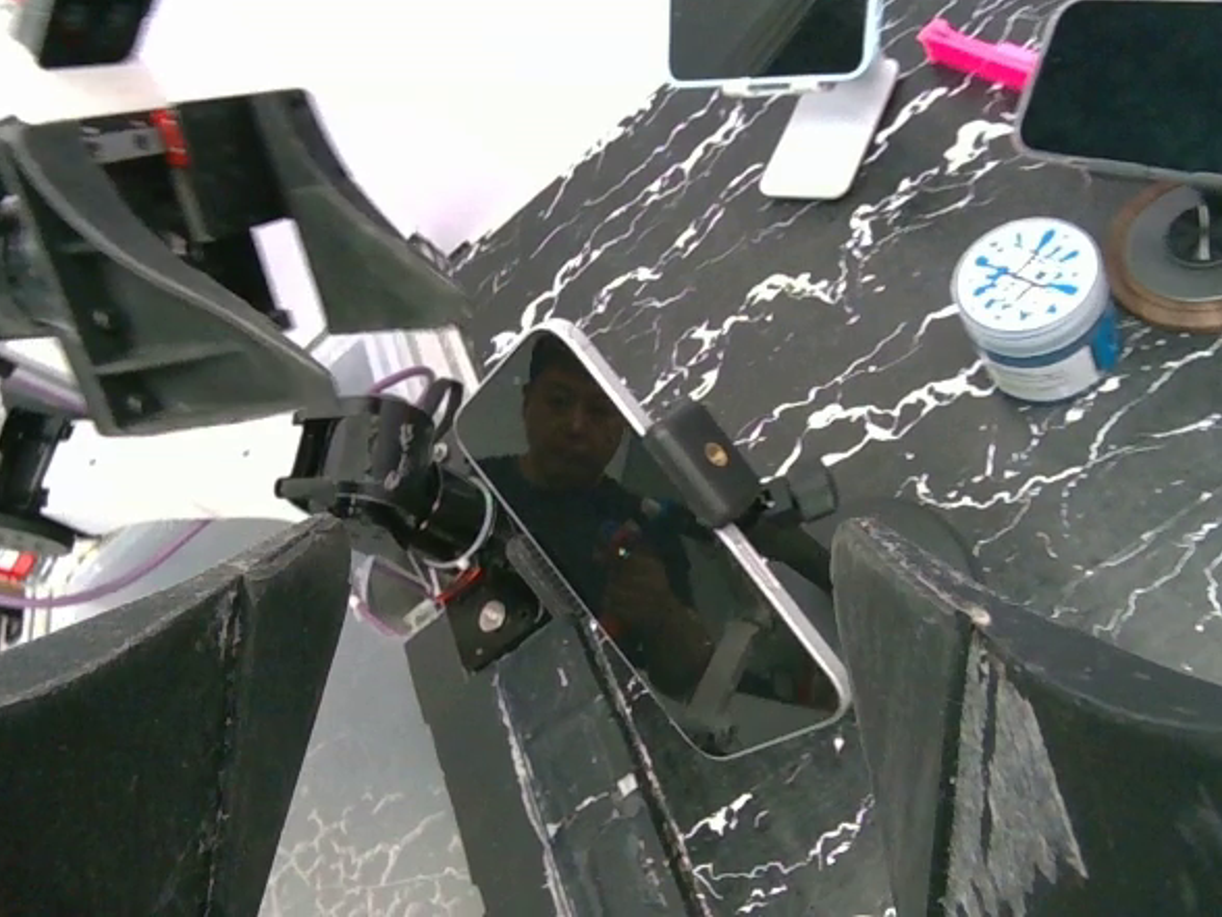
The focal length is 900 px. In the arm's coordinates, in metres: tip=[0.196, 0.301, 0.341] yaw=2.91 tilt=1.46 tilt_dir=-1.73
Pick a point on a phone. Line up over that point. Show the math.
Phone: pixel (695, 606)
Spot straight below the gripper: (1021, 811)
Gap right in the image ≈ -0.045 m
Gap up in the image ≈ 0.037 m
Image right, in the arm's axes = (cos(yaw), sin(yaw)) = (cos(2.91), sin(2.91)) = (-0.973, 0.230)
Image up, in the arm's axes = (-sin(yaw), cos(yaw)) = (-0.230, -0.973)
Move = gap right · image right + gap up · image up = -0.045 · (-0.973, 0.230) + 0.037 · (-0.230, -0.973) = (0.035, -0.046) m
Target = tip + move = (0.196, 0.301) + (0.035, -0.046) = (0.231, 0.255) m
Distance to move = √(0.035² + (-0.046)²) = 0.058 m
Lined up to begin with (within 0.02 m)? 0.058 ≥ 0.02, so no
